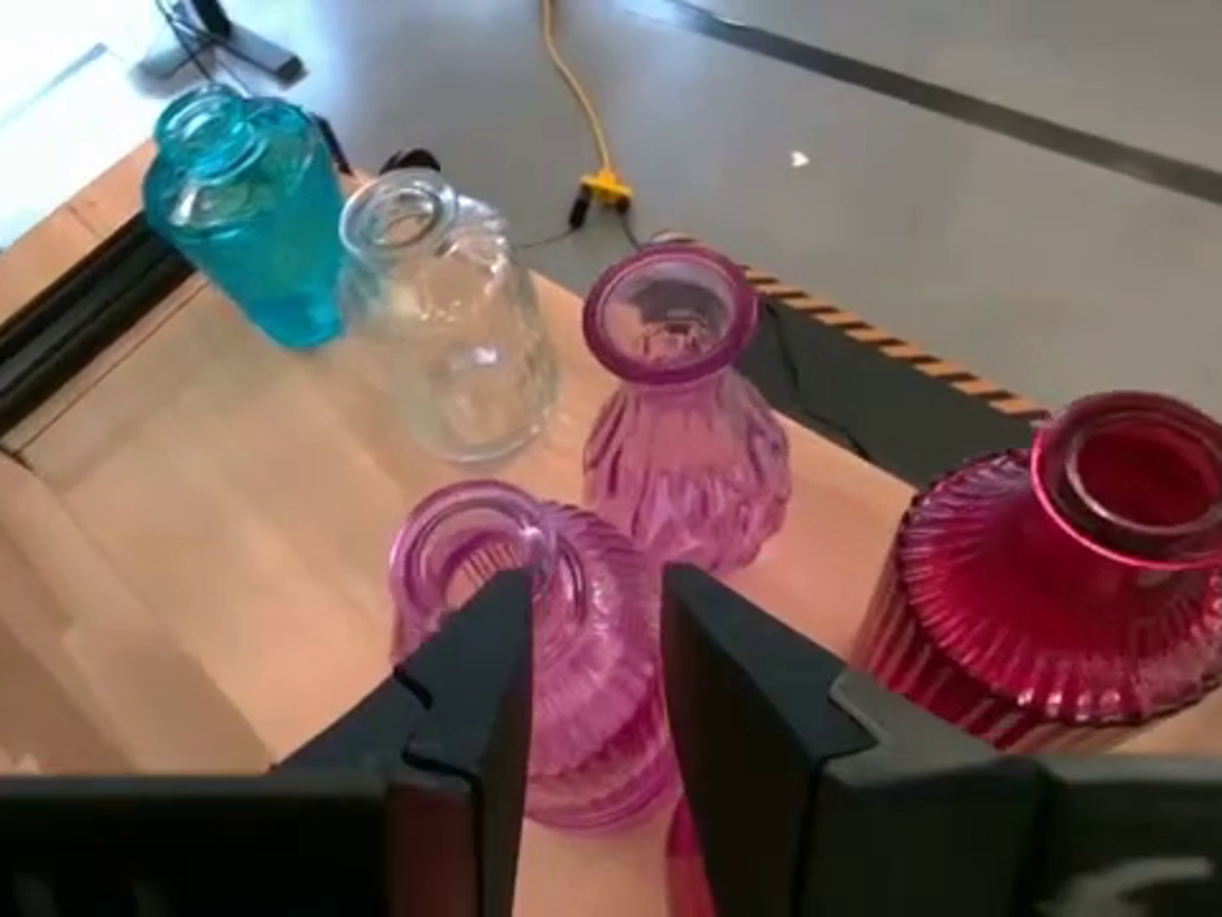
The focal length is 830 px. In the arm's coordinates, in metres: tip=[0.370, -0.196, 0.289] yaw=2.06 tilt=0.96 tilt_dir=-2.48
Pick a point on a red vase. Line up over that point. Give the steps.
Red vase: pixel (1101, 546)
Where the gripper would land: (684, 810)
Offset right in the image: about 0.072 m
Offset up in the image: about 0.012 m
Image right, in the arm's axes = (cos(yaw), sin(yaw)) = (cos(2.06), sin(2.06)) = (-0.470, 0.883)
Image up, in the arm's axes = (-sin(yaw), cos(yaw)) = (-0.883, -0.470)
Move = offset right * image right + offset up * image up = 0.072 * (-0.470, 0.883) + 0.012 * (-0.883, -0.470) = (-0.044, 0.058) m
Target = tip + move = (0.370, -0.196) + (-0.044, 0.058) = (0.326, -0.138) m
Distance to move = sqrt((-0.044)^2 + 0.058^2) = 0.073 m
Lined up to begin with (within 0.02 m)? 0.073 >= 0.02, so no
